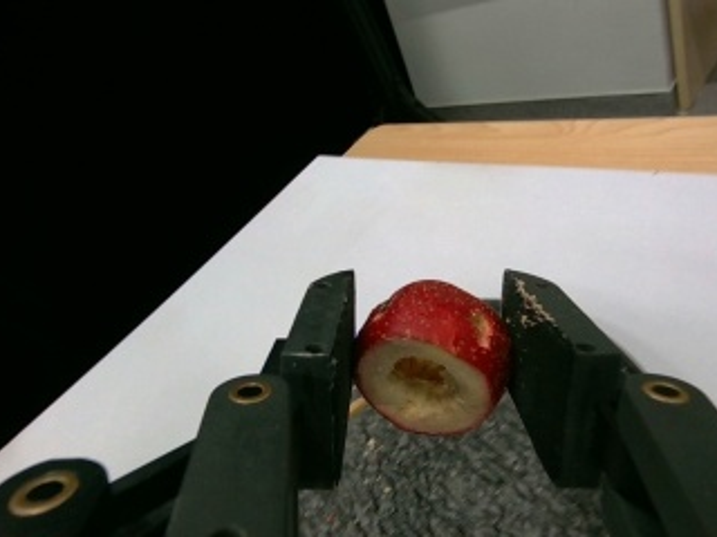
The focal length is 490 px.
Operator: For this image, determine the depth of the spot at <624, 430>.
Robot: Its depth is about 0.061 m.
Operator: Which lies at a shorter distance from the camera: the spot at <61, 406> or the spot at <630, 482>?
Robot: It's the spot at <630, 482>.
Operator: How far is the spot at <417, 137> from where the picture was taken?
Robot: Close to 0.536 m.
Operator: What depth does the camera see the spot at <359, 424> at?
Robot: Estimated at 0.280 m.
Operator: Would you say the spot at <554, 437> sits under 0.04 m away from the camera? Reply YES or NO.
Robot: NO
